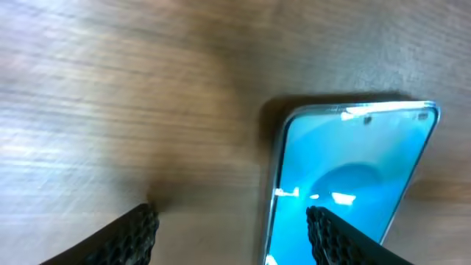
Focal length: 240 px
On the wrist camera, does the arm need to shift up or down to be pointed dead at the phone?
Answer: up
how much to nudge the hand left or right for the phone
Use m.
Answer: right 0.047
How far must the jaws travel forward to reach the level of the phone? Use m.
Answer: 0.014
